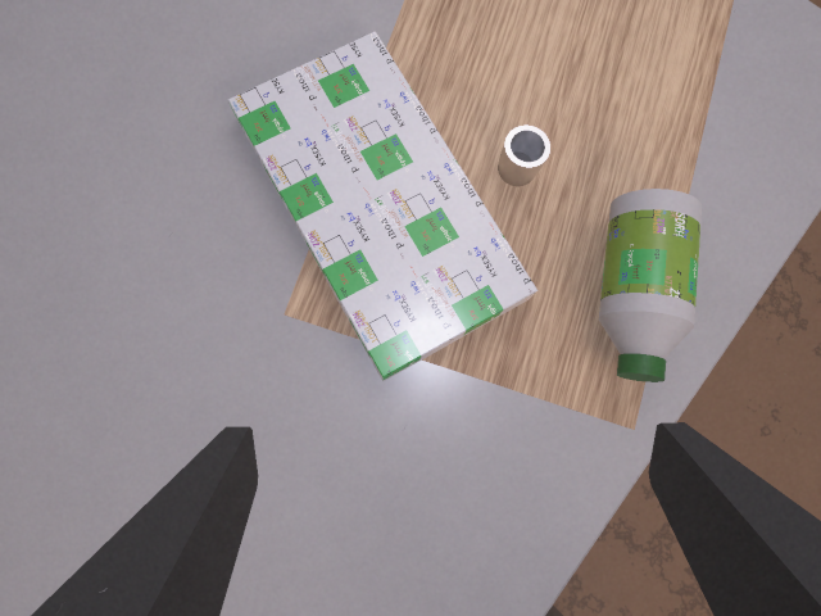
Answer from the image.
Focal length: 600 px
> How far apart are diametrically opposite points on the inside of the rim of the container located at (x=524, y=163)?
1.0 in
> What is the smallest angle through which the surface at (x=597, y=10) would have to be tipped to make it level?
0 degrees
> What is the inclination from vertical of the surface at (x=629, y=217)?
36 degrees
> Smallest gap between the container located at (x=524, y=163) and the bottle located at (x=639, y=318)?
2.2 in
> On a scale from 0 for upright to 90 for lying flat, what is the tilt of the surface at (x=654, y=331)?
54 degrees
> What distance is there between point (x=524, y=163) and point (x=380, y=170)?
4.0 in
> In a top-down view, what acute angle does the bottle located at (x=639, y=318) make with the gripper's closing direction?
80 degrees
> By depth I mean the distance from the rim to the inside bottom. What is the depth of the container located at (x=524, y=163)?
1.2 in
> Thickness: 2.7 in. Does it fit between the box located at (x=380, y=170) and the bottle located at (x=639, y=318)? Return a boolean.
false
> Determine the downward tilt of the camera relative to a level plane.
77 degrees
